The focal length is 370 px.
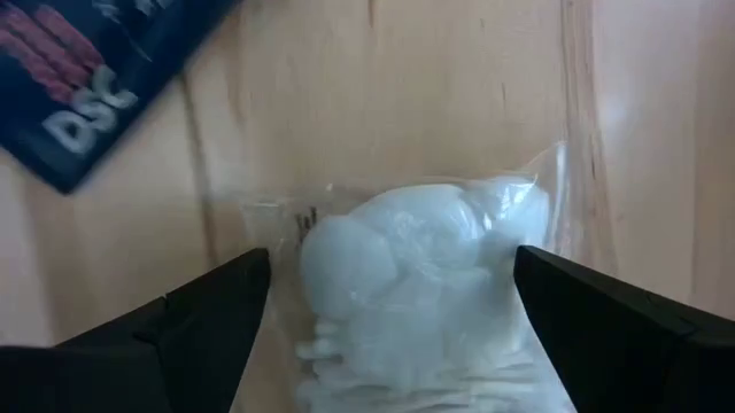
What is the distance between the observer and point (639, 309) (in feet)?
0.220

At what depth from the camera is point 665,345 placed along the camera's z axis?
6.1cm

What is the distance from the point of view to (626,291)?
0.245 feet

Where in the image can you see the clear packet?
[415, 286]

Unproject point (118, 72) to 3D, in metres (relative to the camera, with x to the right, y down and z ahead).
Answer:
(-0.060, -0.032, 0.090)

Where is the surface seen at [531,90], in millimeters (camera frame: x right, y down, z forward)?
(55, -38, 123)

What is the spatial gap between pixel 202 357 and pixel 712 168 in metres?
0.185

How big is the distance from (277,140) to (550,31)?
3.77 inches

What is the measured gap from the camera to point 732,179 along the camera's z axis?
14.5 centimetres

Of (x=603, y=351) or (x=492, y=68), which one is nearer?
(x=603, y=351)

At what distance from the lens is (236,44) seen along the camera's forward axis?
104mm

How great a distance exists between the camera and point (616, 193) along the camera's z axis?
0.135 m

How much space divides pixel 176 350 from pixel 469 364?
3.23 inches

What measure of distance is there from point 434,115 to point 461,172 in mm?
20

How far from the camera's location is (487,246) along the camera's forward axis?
0.108 metres

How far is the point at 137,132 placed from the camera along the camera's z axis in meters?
0.102

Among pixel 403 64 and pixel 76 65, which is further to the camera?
pixel 403 64
